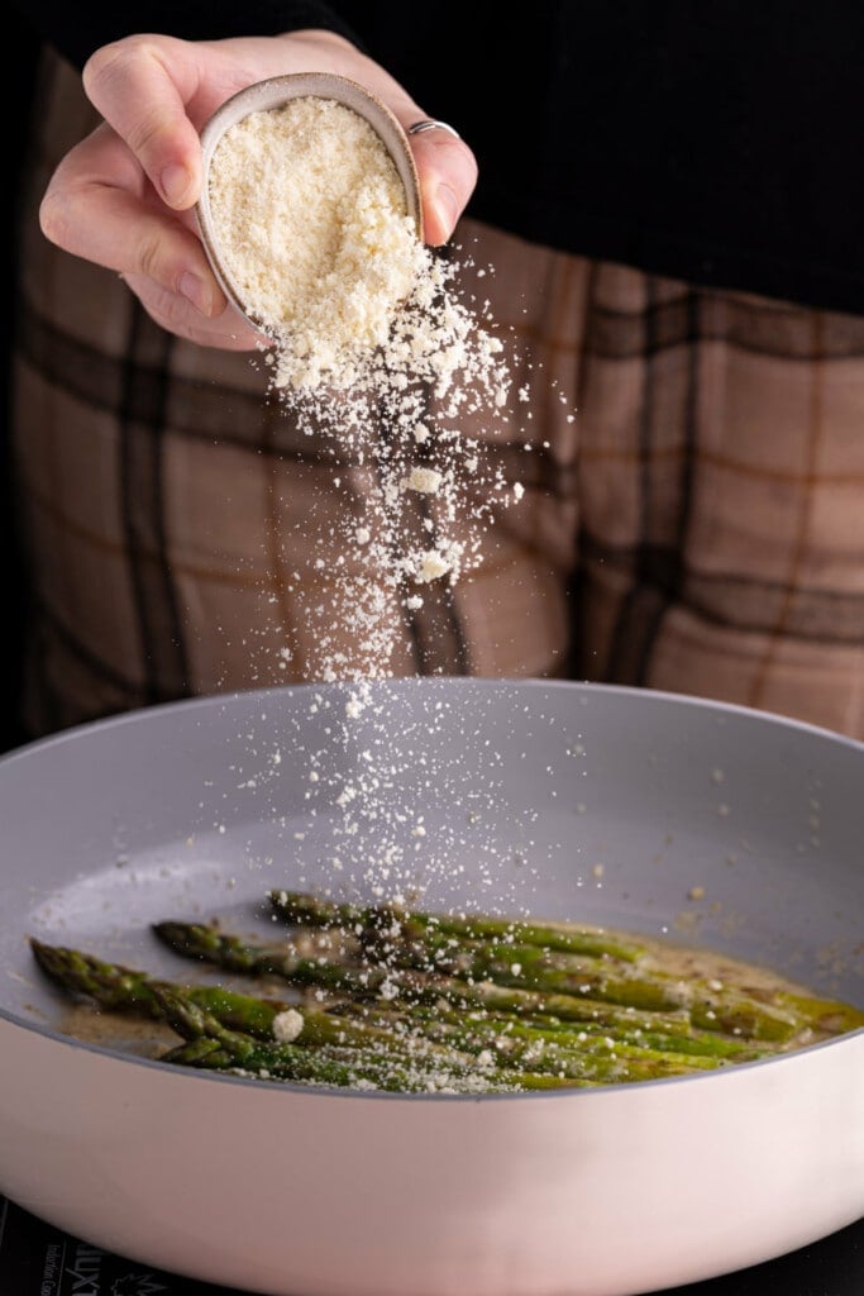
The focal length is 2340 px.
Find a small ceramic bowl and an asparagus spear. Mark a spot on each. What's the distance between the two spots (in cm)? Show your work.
Small ceramic bowl: at (276, 99), depth ≈ 61.2 cm
Asparagus spear: at (501, 975), depth ≈ 62.9 cm
Difference across the image ≈ 23.8 cm
Depth difference = 62.9 - 61.2 = 1.7 cm
Total distance = sqrt(difference across the image^2 + depth difference^2) = sqrt(23.8^2 + 1.7^2) = 23.9 cm
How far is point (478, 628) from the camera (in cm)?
88.0
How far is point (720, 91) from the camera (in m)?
0.80
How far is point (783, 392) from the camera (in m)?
0.82
